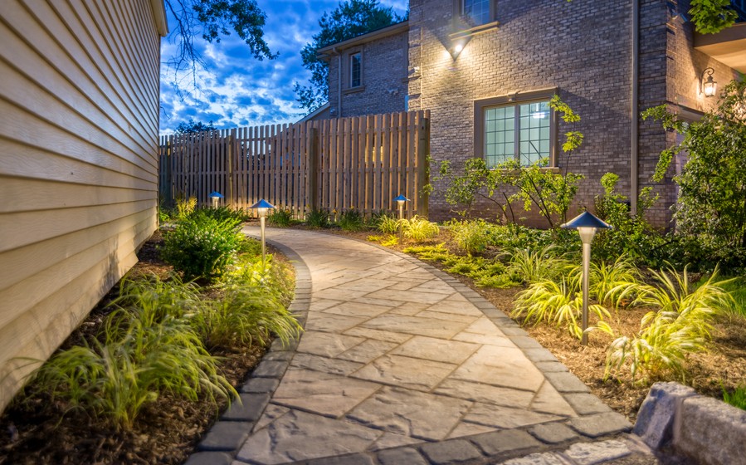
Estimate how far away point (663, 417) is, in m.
2.131
